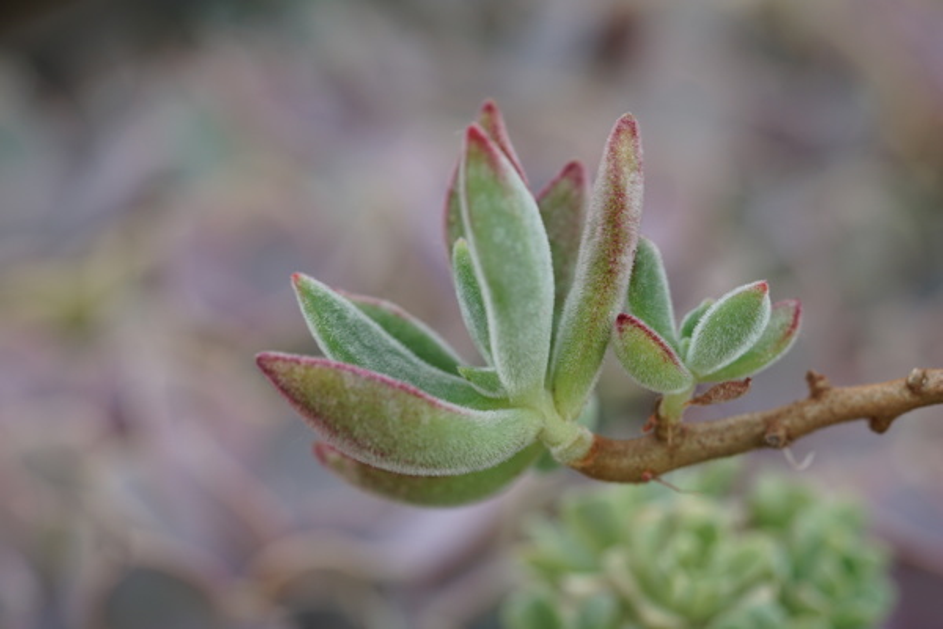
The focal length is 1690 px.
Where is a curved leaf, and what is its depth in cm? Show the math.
Position in the image: (598, 272)
Edges: (566, 417), (632, 118)
Size in pixels = √((632 - 566)² + (417 - 118)²) = 306 px
True size ≈ 4.0 cm
Depth = focal length · true size / size in pixels = 1690 · 4.0 / 306 = 22.1 cm
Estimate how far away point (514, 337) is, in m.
0.219
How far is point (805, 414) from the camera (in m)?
0.229
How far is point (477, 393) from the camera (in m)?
0.235
